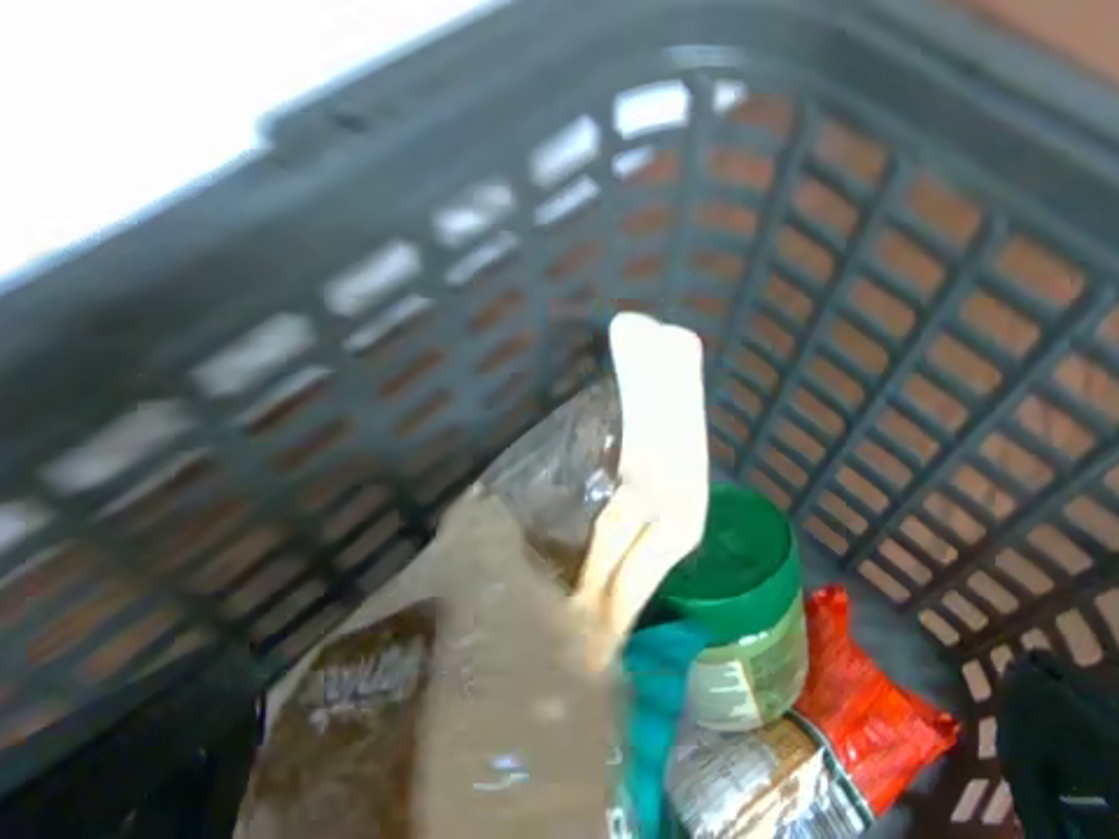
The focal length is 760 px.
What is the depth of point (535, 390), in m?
0.297
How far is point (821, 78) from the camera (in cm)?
22.6
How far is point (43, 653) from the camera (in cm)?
19.3
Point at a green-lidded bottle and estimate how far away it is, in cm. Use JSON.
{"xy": [733, 586], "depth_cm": 27.8}
